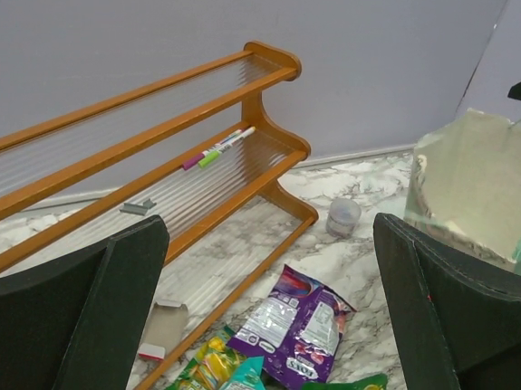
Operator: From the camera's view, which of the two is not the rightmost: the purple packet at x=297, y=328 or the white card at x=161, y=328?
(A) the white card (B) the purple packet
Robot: A
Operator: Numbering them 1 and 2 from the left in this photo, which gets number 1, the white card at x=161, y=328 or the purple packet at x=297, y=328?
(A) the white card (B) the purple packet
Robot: A
